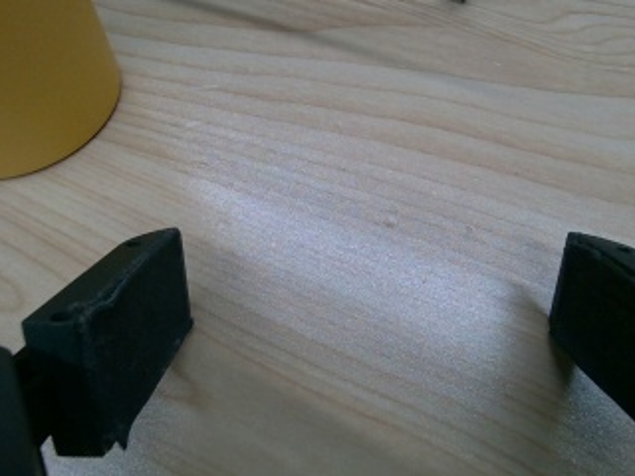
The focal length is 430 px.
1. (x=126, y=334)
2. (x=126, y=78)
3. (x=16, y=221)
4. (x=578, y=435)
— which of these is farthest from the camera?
(x=126, y=78)

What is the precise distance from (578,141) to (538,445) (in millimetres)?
84

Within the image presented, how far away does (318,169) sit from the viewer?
0.393 feet

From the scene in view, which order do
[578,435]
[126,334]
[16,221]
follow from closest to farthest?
[126,334] < [578,435] < [16,221]

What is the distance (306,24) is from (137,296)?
4.55 inches

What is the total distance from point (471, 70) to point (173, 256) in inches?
4.29

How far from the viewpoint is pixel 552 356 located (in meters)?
0.095

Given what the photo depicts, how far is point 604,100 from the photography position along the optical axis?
0.420 feet

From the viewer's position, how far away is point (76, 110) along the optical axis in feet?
0.385

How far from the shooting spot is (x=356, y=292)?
10.4cm

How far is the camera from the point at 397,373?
95 mm

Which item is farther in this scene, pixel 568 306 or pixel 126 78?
pixel 126 78

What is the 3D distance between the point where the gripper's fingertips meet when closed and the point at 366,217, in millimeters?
12

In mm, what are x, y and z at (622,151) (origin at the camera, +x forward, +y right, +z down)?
(120, 87, -25)

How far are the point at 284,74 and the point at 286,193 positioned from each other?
44mm

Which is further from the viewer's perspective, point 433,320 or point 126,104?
point 126,104

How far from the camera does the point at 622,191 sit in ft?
0.373

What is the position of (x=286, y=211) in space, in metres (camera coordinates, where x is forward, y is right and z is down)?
(0.114, -0.008, -0.007)

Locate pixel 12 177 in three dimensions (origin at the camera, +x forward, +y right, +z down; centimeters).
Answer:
(12.1, -8.4, -1.7)

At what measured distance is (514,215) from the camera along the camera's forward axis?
0.366ft

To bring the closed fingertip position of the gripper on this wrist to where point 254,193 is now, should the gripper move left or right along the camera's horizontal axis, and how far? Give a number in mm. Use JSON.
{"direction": "left", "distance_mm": 30}

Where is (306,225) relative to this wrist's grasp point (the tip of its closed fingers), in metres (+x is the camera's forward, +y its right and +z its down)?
(0.000, -0.016, -0.010)

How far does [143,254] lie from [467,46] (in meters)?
0.123

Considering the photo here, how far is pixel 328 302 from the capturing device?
4.05 inches

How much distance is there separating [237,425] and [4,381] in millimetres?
50

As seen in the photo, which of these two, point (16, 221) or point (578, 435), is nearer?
point (578, 435)

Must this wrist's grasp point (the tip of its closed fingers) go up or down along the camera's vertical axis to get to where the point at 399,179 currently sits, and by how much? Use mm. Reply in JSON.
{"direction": "up", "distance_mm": 22}
